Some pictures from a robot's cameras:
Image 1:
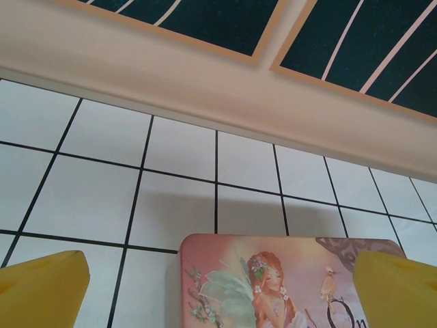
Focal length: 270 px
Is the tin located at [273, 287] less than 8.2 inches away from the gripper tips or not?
yes
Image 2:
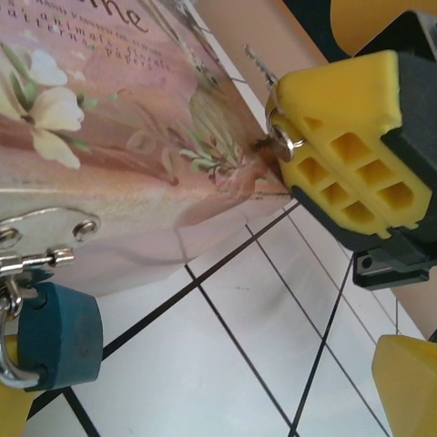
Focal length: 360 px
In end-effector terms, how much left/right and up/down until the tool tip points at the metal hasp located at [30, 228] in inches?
left: 1.2 inches; up: 1.7 inches
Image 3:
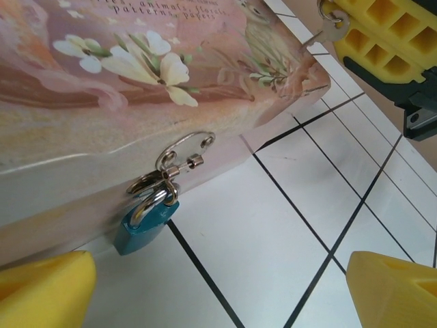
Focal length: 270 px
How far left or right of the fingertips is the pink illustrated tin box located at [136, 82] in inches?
left: 0.9 inches
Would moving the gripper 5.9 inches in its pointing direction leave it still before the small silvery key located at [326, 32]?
no
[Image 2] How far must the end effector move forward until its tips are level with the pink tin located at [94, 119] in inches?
approx. 0.4 inches
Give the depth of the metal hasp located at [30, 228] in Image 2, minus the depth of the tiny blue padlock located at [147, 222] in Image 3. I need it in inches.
-1.7 inches
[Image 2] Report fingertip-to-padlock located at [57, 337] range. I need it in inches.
approx. 1.5 inches
